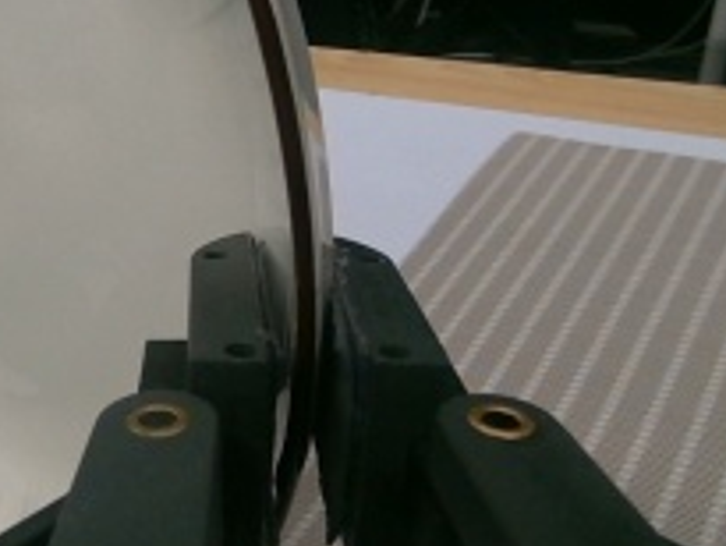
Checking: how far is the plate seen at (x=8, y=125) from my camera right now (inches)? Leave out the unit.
5.8
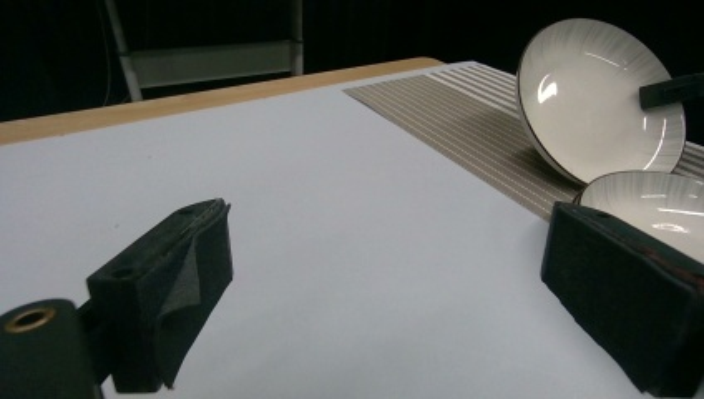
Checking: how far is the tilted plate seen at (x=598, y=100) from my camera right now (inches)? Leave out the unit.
14.7
